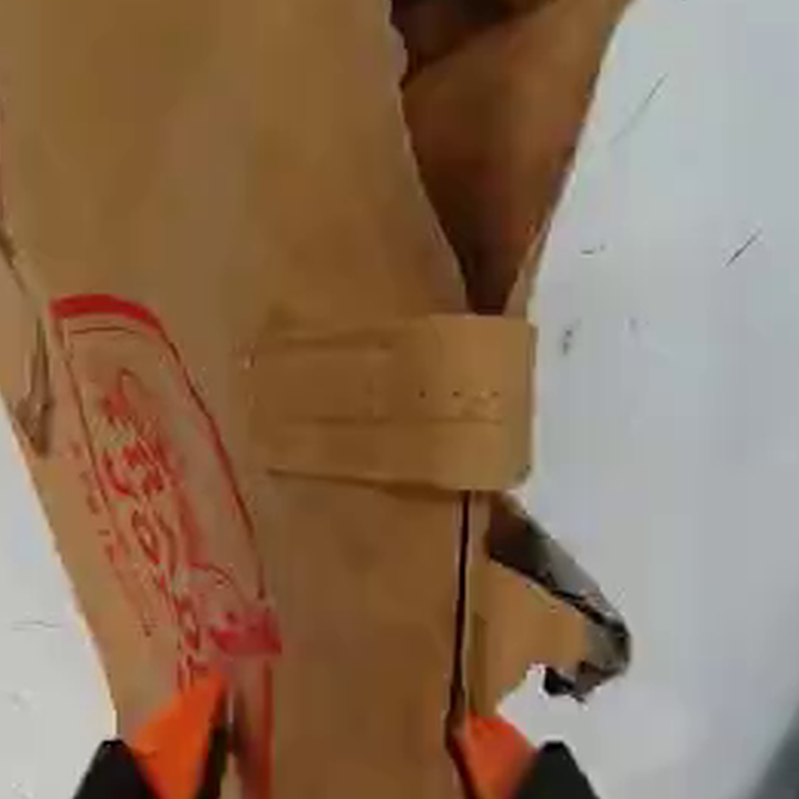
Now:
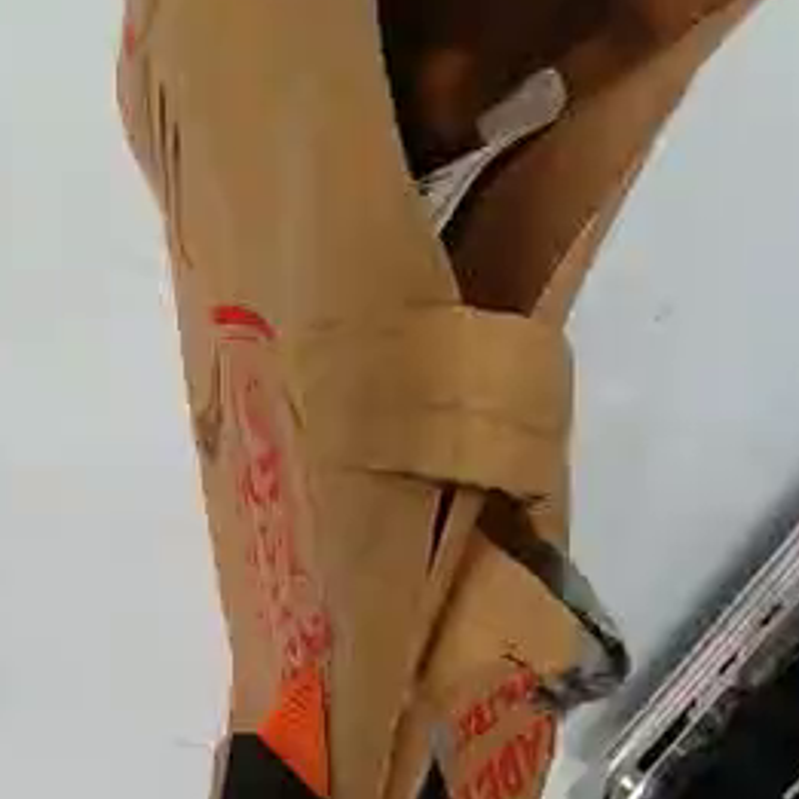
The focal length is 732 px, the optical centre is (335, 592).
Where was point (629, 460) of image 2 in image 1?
[728, 472]
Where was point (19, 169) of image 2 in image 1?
out of view
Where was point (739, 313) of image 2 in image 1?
out of view
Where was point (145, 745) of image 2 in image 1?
out of view
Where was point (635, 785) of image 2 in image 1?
out of view
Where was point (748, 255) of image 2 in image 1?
out of view
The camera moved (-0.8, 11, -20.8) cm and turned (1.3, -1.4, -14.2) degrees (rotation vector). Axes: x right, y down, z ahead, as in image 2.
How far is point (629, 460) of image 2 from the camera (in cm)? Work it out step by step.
Match in image 1: (728, 472)
Lens distortion: small
Corrected for the turn = (728, 472) rotated by (-1.3, 1.4, 14.2) degrees = (766, 591)
Shift in x = 766 - 629 = 137 px
Pixels from centre = 766 - 335 = 431 px
Depth = (focal length * move right - pixels from centre * move ahead) / shift = (732 * (-0.8) - 431 * (-20.8)) / 137 = (-585.6 - (-8964.8)) / 137 = 8379.2 / 137 = 61.2 cm
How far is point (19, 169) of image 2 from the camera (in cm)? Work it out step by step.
Match in image 1: out of view, so can't triangulate
Estimated depth: about 54.9 cm
